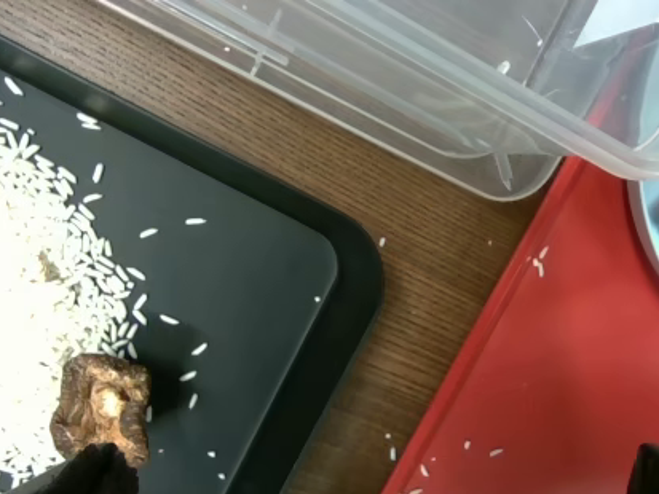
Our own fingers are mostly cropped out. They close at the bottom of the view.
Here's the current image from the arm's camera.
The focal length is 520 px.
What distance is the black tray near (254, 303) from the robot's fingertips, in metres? Roughly 0.119 m.
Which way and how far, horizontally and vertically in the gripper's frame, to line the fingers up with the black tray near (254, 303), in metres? 0.049 m to the left / 0.021 m down.
